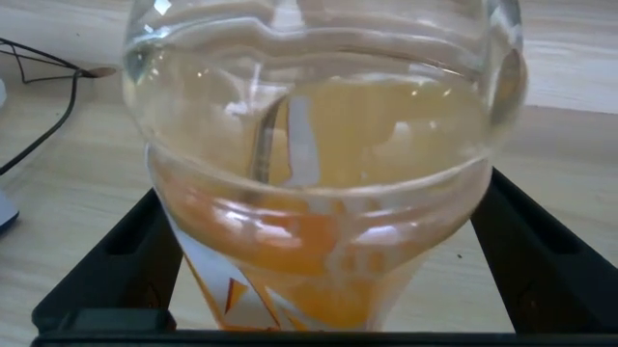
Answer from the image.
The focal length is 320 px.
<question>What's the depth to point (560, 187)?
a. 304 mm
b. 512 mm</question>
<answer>a</answer>
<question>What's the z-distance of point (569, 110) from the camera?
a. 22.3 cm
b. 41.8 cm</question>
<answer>b</answer>
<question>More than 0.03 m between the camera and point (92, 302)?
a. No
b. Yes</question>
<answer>b</answer>
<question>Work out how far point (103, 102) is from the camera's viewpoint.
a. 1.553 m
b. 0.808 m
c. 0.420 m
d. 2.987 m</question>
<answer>c</answer>
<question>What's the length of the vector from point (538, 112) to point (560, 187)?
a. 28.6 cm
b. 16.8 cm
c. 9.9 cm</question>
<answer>b</answer>
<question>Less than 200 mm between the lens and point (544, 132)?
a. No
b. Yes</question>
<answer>a</answer>
